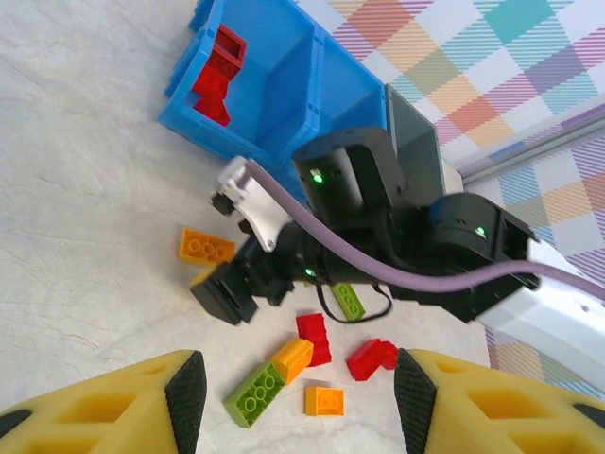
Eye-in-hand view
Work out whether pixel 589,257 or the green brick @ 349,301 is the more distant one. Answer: Pixel 589,257
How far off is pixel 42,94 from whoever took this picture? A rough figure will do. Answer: Around 36 centimetres
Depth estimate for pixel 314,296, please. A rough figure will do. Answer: Around 52 centimetres
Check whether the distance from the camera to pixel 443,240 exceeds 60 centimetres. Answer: No
